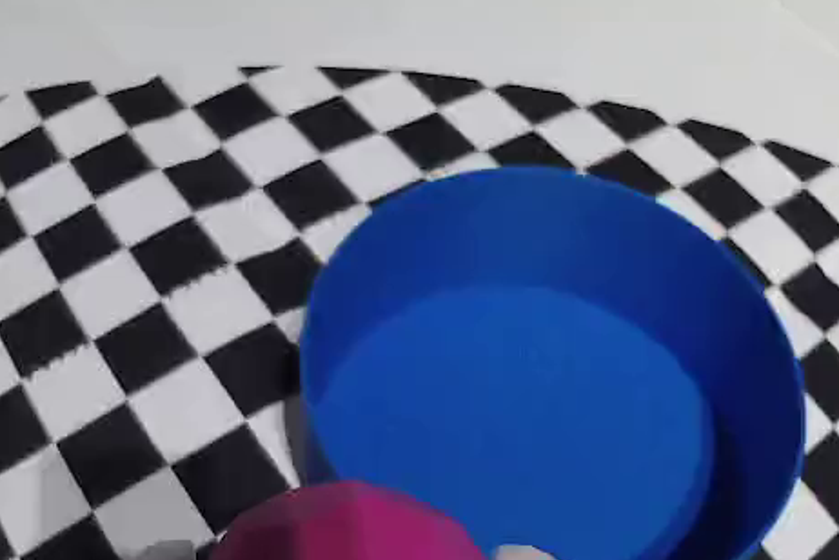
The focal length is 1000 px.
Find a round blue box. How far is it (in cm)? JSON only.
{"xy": [536, 355], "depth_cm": 23.7}
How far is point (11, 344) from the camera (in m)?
0.231
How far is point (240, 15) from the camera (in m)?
0.302
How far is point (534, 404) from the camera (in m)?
0.229
